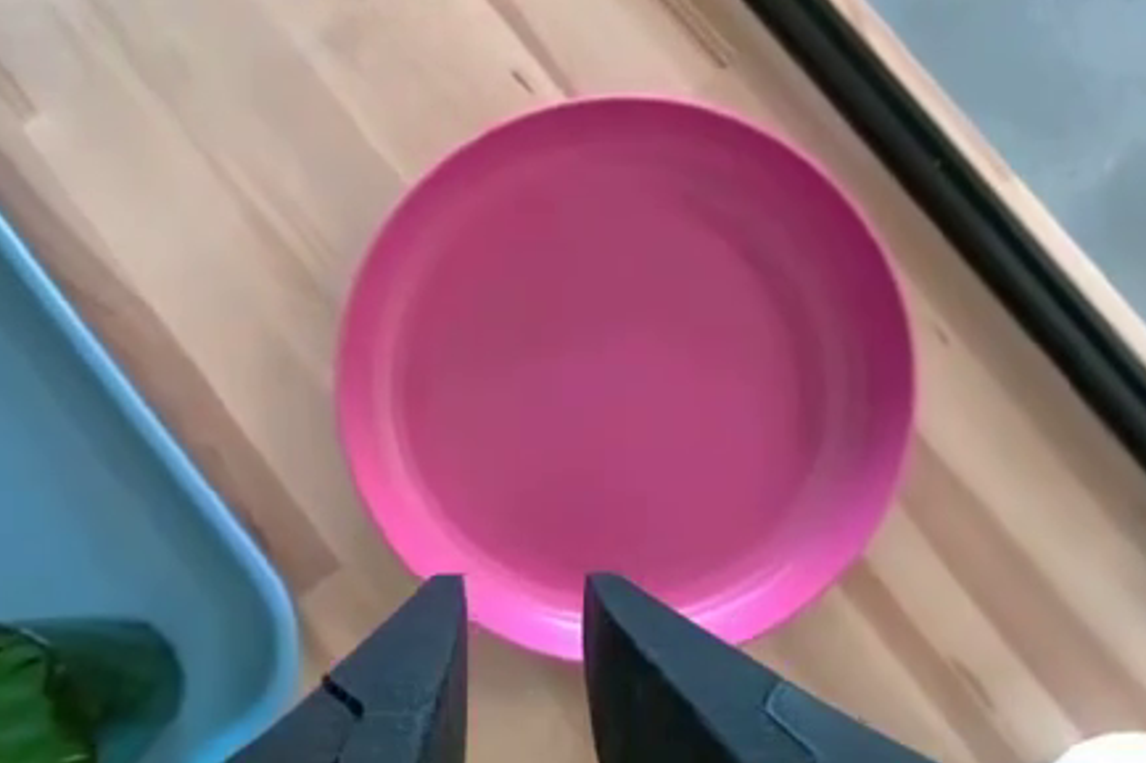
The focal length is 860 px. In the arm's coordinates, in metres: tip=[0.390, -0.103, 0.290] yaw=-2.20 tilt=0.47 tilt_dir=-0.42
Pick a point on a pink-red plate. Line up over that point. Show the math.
Pink-red plate: at (627, 368)
Going straight down, the gripper lands at: (540, 560)
Error right in the picture ≈ 0.041 m
Error up in the picture ≈ 0.090 m
Picture right, in the arm's axes = (cos(yaw), sin(yaw)) = (cos(-2.20), sin(-2.20)) = (-0.589, -0.808)
Picture up, in the arm's axes = (-sin(yaw), cos(yaw)) = (0.808, -0.589)
Move = error right * picture right + error up * picture up = 0.041 * (-0.589, -0.808) + 0.090 * (0.808, -0.589) = (0.049, -0.086) m
Target = tip + move = (0.390, -0.103) + (0.049, -0.086) = (0.439, -0.189) m
Distance to move = sqrt(0.049^2 + (-0.086)^2) = 0.099 m
Lined up already (within 0.02 m)? 0.099 >= 0.02, so no
